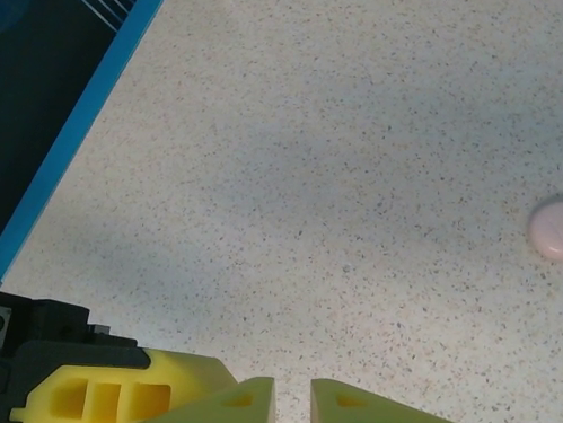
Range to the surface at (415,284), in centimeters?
39.3
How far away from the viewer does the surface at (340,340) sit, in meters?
0.403
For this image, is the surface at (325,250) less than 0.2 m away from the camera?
no
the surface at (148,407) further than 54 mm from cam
yes
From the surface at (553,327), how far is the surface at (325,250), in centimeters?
20.5
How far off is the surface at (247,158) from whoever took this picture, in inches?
20.6
